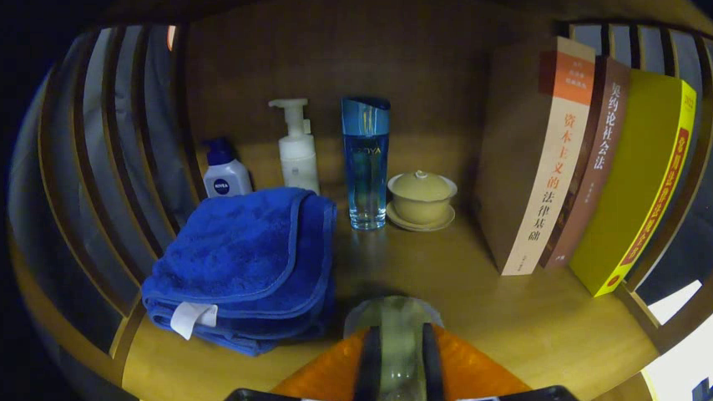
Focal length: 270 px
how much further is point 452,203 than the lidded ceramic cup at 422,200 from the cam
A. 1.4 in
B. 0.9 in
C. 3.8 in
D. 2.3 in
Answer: C
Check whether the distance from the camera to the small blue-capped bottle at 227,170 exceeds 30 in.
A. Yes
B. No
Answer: B
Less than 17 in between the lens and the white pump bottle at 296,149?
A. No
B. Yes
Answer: B
